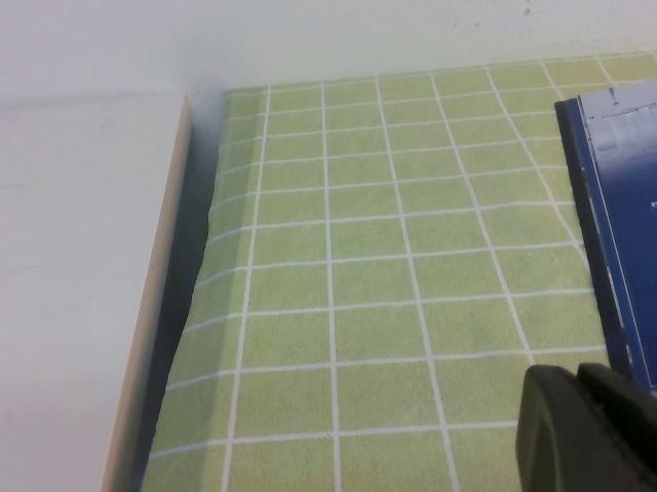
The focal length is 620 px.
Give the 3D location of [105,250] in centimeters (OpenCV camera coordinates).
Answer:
(-15.1, -0.3, 42.9)

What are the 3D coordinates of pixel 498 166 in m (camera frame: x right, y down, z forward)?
(0.131, -0.066, 0.468)

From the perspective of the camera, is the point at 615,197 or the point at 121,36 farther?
the point at 121,36

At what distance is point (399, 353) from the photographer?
334 millimetres

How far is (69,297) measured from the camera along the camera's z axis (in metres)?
0.394

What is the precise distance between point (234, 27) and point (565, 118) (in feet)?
0.995

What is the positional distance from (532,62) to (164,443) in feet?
1.627

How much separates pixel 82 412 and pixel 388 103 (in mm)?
375

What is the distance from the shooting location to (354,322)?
355 millimetres

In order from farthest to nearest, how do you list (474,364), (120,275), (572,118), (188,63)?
(188,63)
(572,118)
(120,275)
(474,364)

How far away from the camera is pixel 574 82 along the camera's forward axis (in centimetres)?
56.5

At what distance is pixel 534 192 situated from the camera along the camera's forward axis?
43.9cm

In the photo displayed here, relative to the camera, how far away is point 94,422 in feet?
1.047

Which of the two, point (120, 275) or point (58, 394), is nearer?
point (58, 394)

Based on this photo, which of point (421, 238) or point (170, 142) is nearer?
point (421, 238)

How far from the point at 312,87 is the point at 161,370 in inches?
13.03

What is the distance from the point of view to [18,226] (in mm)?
459

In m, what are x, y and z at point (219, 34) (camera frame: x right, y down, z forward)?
(-0.098, -0.205, 0.578)

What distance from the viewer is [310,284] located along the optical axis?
1.257ft

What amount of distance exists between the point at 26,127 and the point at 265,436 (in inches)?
16.91

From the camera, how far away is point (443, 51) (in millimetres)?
601

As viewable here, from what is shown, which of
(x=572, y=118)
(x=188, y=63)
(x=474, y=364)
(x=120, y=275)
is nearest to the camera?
(x=474, y=364)

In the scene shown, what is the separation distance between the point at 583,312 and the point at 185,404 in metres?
0.222
